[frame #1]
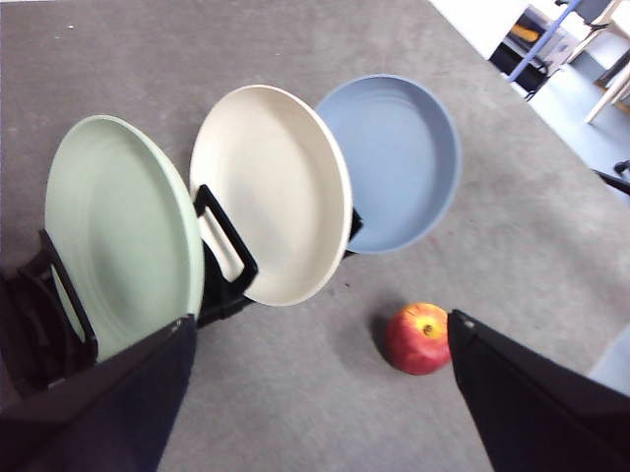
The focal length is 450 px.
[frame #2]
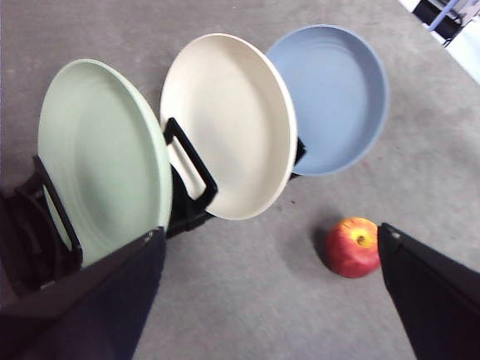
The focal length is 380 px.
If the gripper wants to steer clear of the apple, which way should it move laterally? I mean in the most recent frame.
left

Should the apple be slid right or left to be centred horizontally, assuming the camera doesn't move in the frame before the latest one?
left

